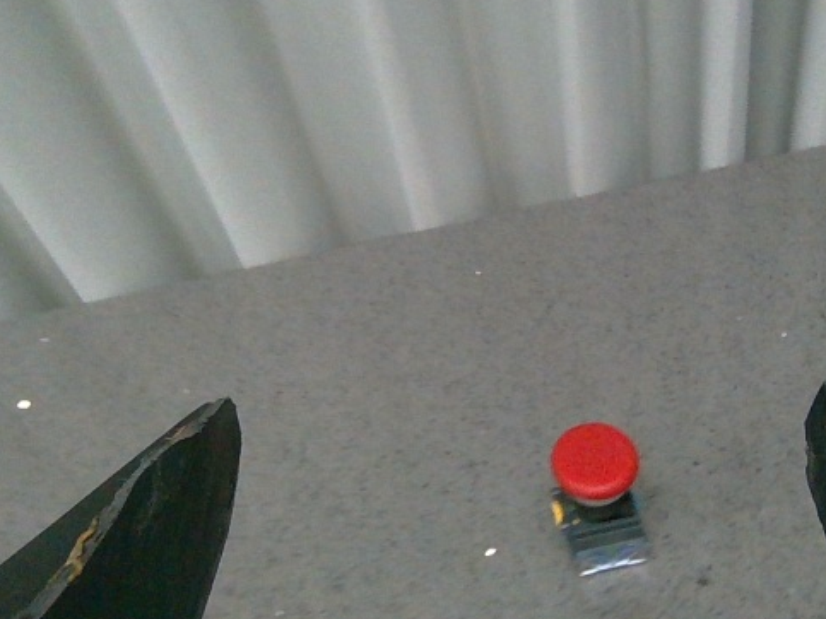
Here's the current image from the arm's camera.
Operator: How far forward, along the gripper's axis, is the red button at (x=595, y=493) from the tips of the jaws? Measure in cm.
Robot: Estimated 12 centimetres.
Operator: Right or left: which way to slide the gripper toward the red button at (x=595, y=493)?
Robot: It's right for the red button at (x=595, y=493).
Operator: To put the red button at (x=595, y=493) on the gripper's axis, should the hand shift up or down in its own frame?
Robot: You'd move down.
